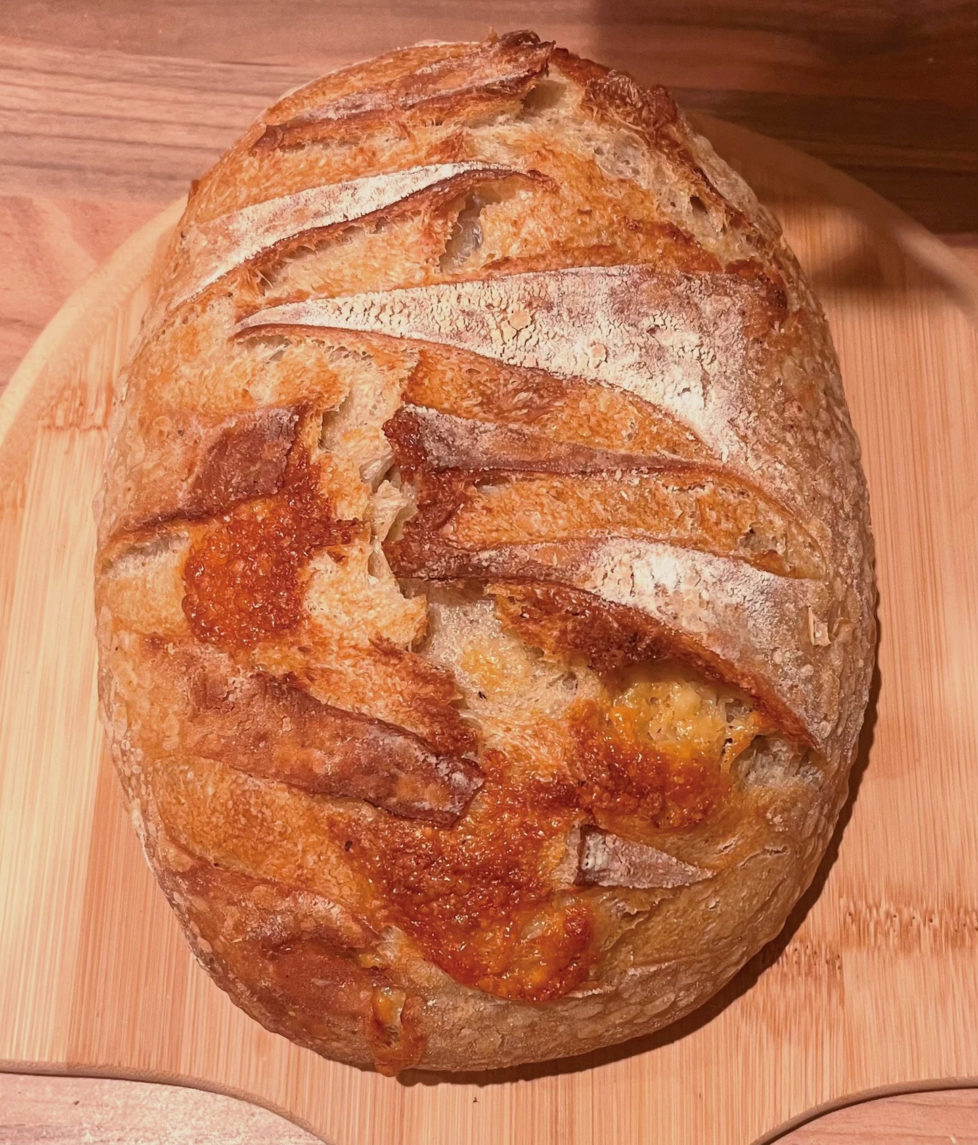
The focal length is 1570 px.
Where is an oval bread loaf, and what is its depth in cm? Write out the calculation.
Pixel: (481, 561)
Endpoints: (481, 48), (481, 1066)
Apparent span = 1066 - 48 = 1018 px
Real span: about 24.0 cm
Depth = focal length * real span / apparent span = 1570 * 24.0 / 1018 = 37.0 cm
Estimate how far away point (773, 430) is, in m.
0.379
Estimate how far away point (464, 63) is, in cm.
39.7
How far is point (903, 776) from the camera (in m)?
0.438
